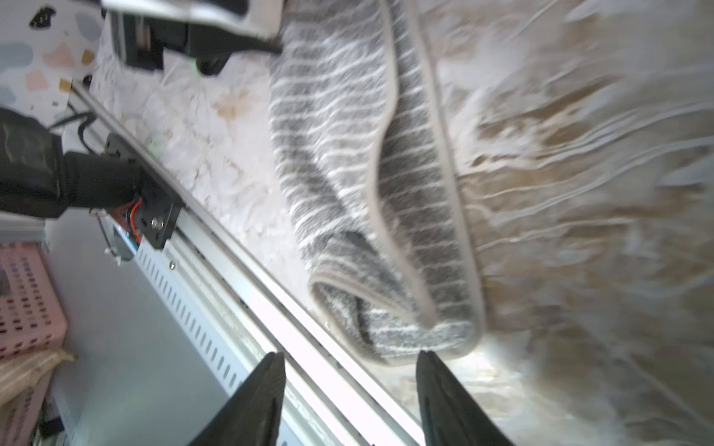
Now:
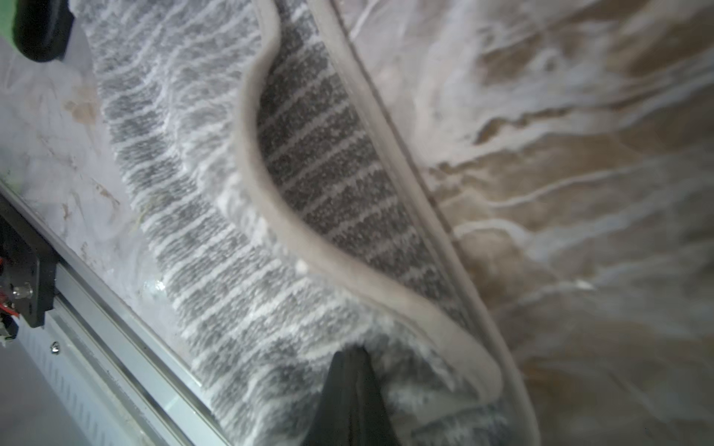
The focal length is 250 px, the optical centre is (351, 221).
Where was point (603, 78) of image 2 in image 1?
[532, 144]
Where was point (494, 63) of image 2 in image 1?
[485, 129]
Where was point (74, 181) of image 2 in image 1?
[209, 154]
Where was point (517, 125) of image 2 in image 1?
[492, 160]
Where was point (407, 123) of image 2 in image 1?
[438, 151]
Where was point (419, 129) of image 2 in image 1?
[444, 155]
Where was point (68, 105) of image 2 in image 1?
[215, 105]
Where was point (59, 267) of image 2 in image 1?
[182, 211]
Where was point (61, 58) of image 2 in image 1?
[216, 75]
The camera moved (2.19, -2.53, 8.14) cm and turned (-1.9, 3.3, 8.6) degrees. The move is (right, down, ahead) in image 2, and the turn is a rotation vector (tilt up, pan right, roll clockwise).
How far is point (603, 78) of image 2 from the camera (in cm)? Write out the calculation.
In image 1: (532, 144)
Lens distortion: small, but non-square pixels can throw off triangulation
Depth ~ 6.5 cm
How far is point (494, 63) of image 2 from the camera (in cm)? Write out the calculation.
In image 1: (485, 129)
Lens distortion: small, but non-square pixels can throw off triangulation
Depth ~ 7.5 cm
